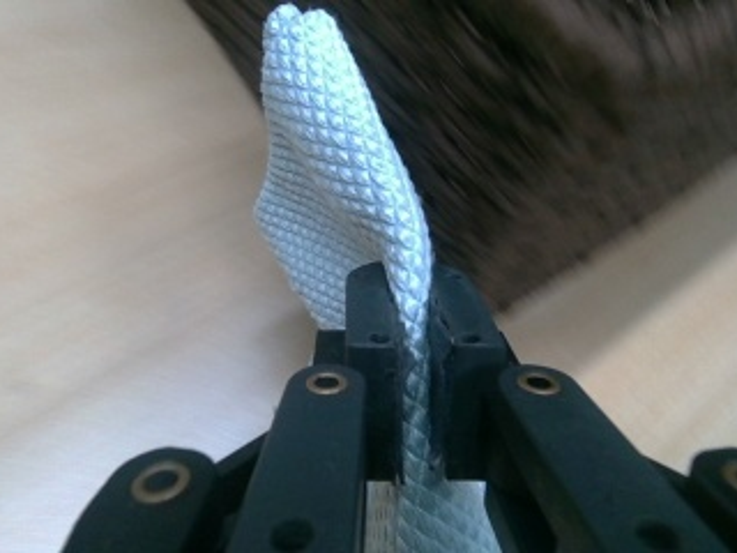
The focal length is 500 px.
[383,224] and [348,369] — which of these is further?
[383,224]

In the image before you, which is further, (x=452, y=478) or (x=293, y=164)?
(x=293, y=164)

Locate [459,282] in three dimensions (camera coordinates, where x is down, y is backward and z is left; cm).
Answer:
(0.1, -9.8, -1.8)

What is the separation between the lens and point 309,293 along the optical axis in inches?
5.33

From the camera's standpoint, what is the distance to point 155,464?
0.199ft

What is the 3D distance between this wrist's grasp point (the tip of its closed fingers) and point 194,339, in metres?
0.090

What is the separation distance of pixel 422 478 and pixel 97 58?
0.245 m

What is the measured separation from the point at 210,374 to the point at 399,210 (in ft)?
0.334

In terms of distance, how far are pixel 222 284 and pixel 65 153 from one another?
0.092 metres

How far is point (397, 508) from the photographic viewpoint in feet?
0.284

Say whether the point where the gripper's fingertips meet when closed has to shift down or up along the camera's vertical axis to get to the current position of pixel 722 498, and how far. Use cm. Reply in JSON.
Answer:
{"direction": "down", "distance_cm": 1.7}

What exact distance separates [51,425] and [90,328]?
0.109 ft

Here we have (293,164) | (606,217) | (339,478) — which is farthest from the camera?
(606,217)

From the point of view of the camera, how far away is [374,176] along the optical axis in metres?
0.099

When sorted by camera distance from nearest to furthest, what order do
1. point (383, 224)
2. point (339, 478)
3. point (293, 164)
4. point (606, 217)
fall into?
point (339, 478)
point (383, 224)
point (293, 164)
point (606, 217)

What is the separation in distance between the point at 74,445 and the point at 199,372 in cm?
4.2

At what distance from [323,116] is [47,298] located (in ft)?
0.434

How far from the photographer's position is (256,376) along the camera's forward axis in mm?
169

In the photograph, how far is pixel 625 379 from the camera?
0.190 meters

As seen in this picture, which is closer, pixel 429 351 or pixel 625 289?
pixel 429 351

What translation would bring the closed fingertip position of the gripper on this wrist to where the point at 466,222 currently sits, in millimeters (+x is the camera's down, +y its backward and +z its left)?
(-24, -36, -23)

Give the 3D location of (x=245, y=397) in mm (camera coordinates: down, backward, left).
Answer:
(40, -165, 41)

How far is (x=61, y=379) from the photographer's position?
159mm

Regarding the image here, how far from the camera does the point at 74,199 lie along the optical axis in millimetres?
193

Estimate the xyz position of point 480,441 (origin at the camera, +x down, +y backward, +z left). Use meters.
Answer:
(0.027, -0.081, -0.018)

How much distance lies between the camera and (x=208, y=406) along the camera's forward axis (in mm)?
162

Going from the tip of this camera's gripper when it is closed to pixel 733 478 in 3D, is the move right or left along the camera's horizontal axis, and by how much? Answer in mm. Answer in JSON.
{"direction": "right", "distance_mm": 36}
